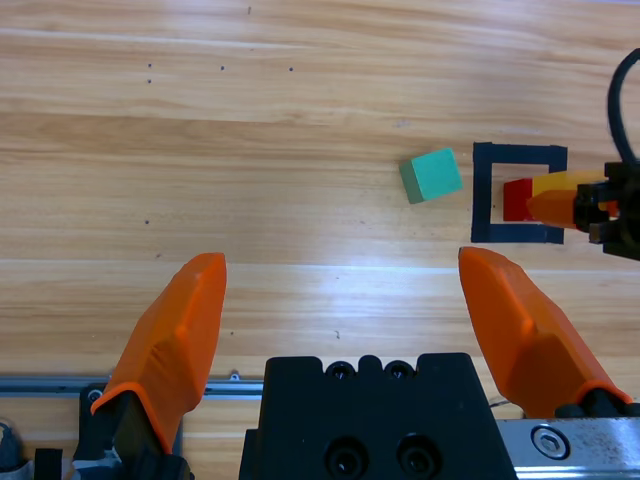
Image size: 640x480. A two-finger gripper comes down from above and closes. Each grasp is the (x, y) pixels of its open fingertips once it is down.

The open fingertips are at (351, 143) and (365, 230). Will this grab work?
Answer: No

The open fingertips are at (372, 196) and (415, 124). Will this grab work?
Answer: No

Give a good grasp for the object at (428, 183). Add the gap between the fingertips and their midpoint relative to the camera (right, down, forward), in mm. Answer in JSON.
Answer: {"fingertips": [[411, 152], [437, 205]], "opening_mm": 58, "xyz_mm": [104, -63, 387]}

